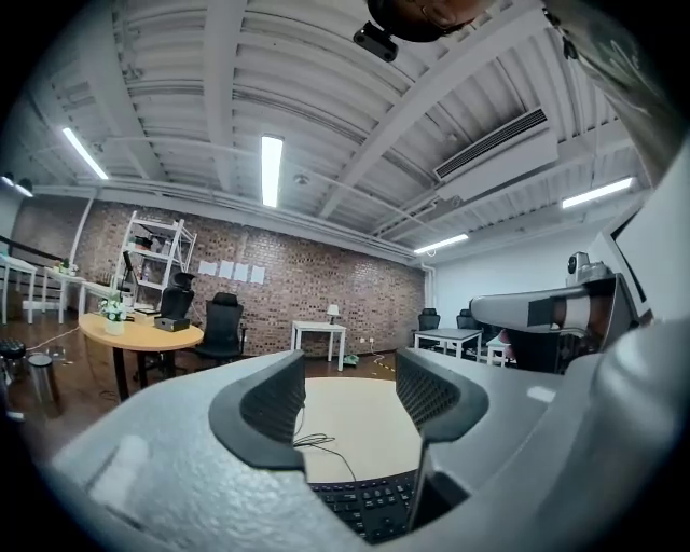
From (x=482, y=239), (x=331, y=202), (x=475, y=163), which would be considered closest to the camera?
(x=475, y=163)

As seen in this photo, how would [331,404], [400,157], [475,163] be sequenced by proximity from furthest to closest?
[400,157], [475,163], [331,404]

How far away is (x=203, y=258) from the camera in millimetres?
2228

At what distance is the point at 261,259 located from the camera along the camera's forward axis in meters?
2.727

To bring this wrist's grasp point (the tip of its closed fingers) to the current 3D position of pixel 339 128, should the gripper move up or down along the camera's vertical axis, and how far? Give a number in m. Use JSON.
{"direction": "up", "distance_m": 1.664}

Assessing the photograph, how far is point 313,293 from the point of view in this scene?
3.101 meters

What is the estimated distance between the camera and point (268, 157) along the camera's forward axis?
49.69 inches

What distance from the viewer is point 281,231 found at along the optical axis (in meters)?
2.930

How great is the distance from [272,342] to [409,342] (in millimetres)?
3452

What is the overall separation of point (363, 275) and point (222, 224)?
3.074 metres

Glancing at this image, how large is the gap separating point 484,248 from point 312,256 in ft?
11.878

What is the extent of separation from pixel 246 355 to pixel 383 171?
143.91 inches

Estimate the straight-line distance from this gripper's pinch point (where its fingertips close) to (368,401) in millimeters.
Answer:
630

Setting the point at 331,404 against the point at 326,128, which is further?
the point at 326,128

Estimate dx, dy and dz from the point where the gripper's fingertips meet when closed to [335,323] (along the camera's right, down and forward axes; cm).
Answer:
(-26.2, 102.0, 311.0)

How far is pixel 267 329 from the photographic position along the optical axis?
2598mm

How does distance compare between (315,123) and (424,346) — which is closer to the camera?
(315,123)

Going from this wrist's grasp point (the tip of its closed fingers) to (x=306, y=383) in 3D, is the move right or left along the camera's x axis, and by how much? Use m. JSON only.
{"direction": "left", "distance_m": 0.200}

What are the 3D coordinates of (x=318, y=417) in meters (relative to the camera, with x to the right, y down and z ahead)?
(-0.095, 0.469, 0.411)

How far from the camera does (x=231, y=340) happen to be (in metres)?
1.786

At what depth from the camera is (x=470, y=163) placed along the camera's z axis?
4.342 feet

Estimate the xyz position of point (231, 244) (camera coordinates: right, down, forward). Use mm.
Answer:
(-2073, -486, 2496)

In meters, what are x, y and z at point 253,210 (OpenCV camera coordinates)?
(-1.658, -1.072, 2.525)

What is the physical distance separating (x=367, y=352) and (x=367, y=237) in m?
2.544

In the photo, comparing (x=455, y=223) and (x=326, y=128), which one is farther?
(x=455, y=223)

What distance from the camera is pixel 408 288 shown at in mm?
4366

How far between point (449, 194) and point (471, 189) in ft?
1.029
